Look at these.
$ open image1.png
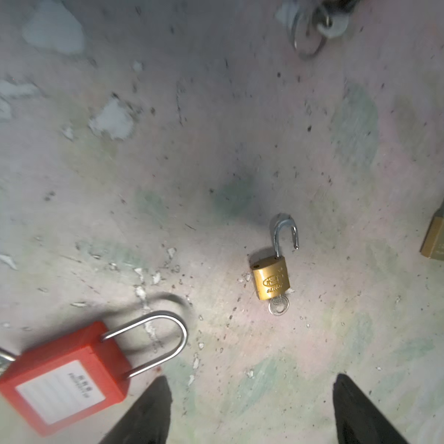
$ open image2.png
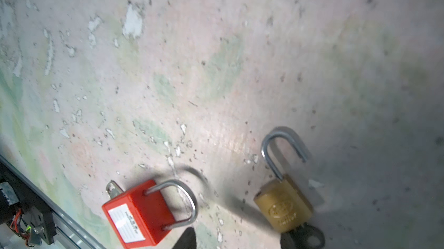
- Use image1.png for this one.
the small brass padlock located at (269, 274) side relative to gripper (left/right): right
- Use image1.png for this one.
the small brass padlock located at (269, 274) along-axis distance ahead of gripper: 60 mm
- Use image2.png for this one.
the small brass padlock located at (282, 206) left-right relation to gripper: right
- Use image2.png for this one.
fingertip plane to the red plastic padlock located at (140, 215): 22 mm
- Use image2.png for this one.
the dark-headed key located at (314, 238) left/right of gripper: right
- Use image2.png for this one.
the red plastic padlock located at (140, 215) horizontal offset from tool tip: left by 62 mm
